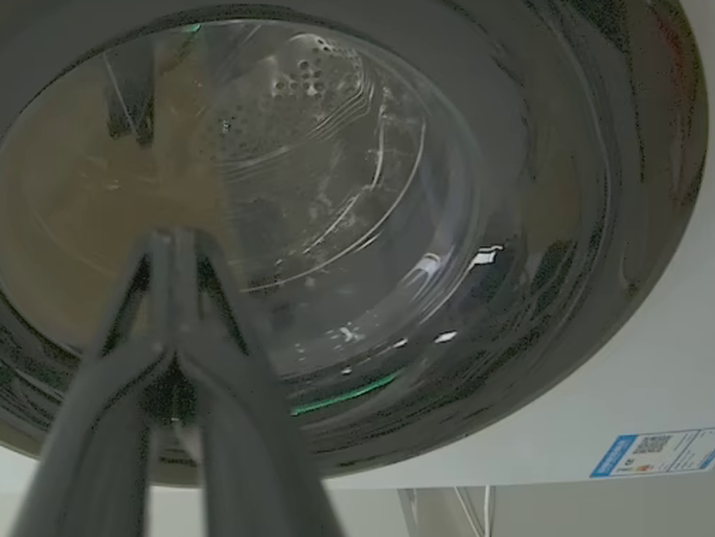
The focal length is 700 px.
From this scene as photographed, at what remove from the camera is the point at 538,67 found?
37.5 centimetres

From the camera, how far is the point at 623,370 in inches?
24.83

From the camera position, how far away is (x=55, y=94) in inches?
13.42

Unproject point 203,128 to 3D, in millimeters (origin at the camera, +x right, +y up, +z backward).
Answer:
(-97, 89, -434)

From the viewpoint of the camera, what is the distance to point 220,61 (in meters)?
0.401

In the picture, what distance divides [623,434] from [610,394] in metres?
0.065

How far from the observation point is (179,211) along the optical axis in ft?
1.538

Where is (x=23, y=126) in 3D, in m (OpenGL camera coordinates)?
(-0.177, 0.076, -0.343)

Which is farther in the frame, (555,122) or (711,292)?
(711,292)

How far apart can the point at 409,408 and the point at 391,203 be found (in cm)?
15.9

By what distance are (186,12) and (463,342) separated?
0.313 m

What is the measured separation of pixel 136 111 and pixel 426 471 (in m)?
0.416

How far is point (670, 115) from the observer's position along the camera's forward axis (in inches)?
16.01

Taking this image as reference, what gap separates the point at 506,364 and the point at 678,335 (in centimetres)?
16.2

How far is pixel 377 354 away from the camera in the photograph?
21.61 inches

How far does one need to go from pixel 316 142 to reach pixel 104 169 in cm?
14.1

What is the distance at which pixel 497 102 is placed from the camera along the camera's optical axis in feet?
1.285

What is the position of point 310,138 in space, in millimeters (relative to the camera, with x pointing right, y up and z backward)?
(-31, 86, -463)

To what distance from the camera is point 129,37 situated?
31.3 centimetres
